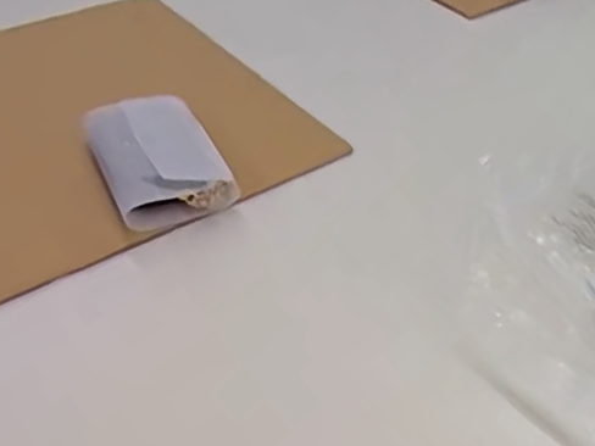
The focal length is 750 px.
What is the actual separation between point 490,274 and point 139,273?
10.16 inches

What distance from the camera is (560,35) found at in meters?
0.869

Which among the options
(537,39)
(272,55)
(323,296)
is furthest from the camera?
(272,55)

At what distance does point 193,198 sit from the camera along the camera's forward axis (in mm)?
581

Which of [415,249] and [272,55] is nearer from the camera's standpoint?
[415,249]

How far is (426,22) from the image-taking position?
948 mm

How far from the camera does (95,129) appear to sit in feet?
2.031

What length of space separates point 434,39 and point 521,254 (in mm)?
461

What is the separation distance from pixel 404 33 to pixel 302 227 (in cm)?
48.0

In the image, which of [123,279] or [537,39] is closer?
[123,279]

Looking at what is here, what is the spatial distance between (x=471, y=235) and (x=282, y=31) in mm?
577

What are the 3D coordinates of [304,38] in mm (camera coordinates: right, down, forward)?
(9, -256, 1041)

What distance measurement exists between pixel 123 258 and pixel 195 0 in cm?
66.6

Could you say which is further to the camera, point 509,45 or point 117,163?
point 509,45

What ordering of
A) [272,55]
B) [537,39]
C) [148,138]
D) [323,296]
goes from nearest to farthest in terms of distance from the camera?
[323,296] → [148,138] → [537,39] → [272,55]

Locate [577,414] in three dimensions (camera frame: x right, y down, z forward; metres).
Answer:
(0.171, 0.117, 0.452)

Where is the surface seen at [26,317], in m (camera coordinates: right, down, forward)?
(-0.185, 0.065, 0.522)

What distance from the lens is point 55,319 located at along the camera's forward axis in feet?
1.728

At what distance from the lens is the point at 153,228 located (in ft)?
1.889

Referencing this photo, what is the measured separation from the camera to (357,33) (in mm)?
1004

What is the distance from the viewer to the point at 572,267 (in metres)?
0.550

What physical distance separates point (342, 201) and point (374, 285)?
0.077 metres

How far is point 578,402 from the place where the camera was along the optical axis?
45.7 cm
